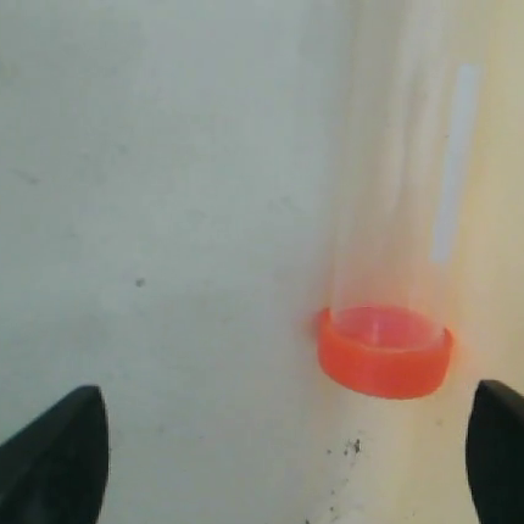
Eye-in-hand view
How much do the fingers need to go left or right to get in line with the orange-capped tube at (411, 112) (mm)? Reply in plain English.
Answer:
Taken left-right from the claw, the orange-capped tube at (411, 112) is located 31 millimetres right.
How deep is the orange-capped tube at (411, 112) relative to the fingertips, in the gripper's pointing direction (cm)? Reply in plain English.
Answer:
The gripper's remaining advance to be level with the orange-capped tube at (411, 112) is 5.5 centimetres.
